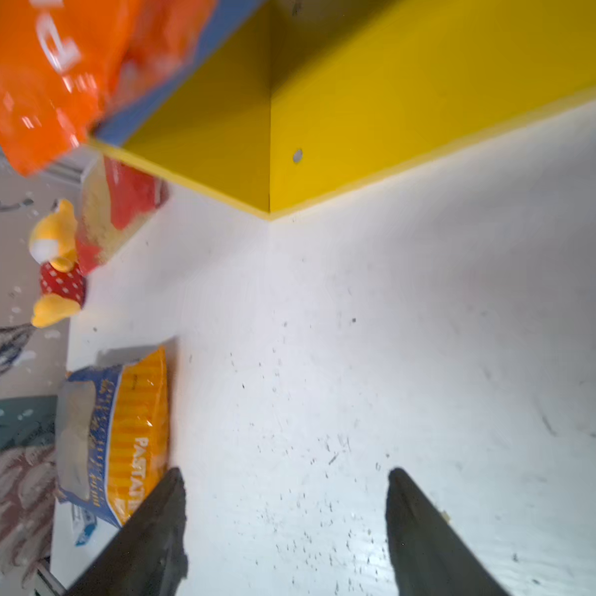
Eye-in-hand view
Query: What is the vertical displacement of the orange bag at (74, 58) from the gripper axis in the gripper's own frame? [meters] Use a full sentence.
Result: In the wrist camera image, the vertical offset of the orange bag at (74, 58) from the gripper's pointing line is 0.102 metres up.
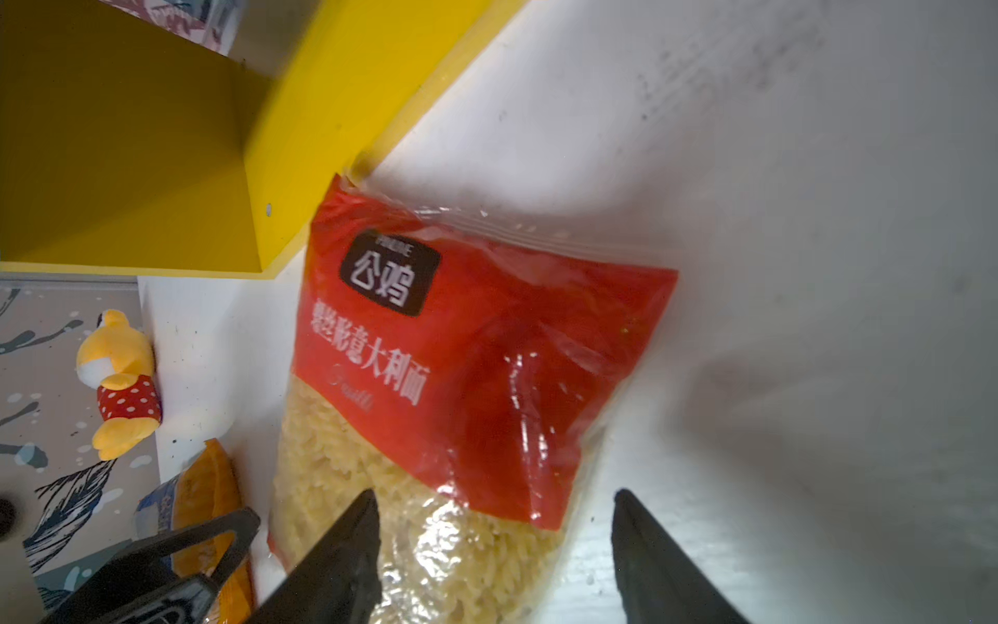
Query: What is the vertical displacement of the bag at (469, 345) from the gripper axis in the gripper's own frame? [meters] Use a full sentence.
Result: In the wrist camera image, the vertical offset of the bag at (469, 345) from the gripper's pointing line is 0.025 metres up.
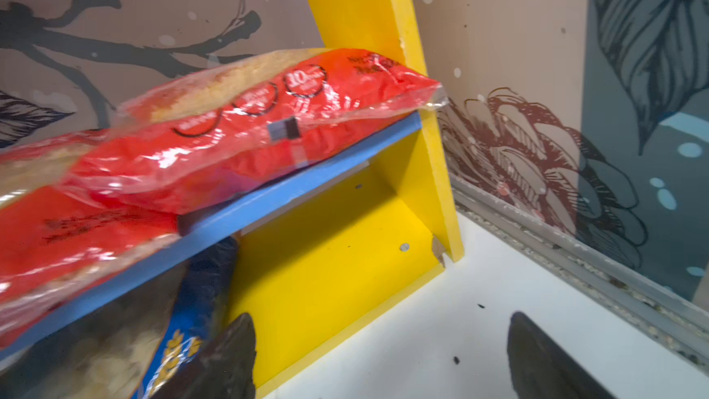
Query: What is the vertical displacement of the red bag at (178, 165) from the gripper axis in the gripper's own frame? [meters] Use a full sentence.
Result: In the wrist camera image, the vertical offset of the red bag at (178, 165) from the gripper's pointing line is 0.036 metres up.
